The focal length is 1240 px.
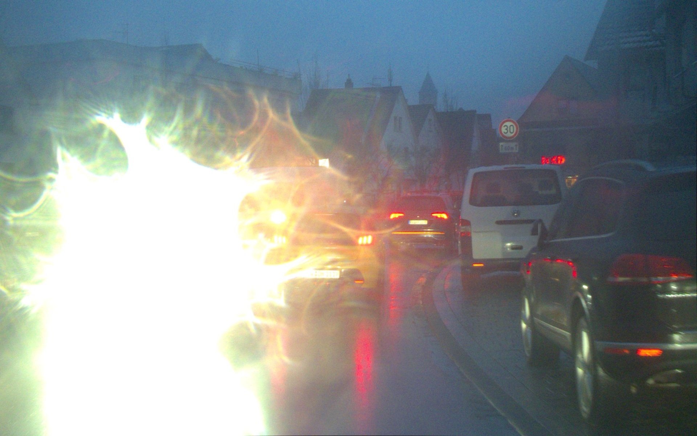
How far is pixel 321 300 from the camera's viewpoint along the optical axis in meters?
17.4

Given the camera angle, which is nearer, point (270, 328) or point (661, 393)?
point (661, 393)

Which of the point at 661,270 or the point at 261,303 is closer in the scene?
the point at 661,270

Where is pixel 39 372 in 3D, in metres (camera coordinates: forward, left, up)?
(11.13, 2.74, -1.41)

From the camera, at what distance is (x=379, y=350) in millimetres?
17525

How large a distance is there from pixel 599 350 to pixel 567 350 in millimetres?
2600

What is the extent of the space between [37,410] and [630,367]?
426 centimetres

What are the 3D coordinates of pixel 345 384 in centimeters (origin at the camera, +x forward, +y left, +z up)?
(1747, 2, -238)

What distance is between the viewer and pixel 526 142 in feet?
116

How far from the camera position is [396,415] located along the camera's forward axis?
8.88m

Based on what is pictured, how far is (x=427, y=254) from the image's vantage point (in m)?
33.7

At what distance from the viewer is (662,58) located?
46068 millimetres

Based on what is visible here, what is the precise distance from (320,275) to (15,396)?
26.9 feet

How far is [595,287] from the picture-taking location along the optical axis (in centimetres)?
751

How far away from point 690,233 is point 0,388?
5.48 meters

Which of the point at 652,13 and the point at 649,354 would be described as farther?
the point at 652,13

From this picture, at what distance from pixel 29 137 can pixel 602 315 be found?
180 feet

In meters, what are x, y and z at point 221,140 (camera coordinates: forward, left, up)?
(77.95, 7.82, 4.57)

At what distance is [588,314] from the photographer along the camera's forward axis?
7.33 metres

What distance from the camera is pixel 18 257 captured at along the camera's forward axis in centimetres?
3680

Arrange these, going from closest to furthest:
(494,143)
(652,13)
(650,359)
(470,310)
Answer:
(650,359), (470,310), (494,143), (652,13)

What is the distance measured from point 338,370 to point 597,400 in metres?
9.49

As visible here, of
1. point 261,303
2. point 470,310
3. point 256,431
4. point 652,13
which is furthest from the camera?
point 652,13
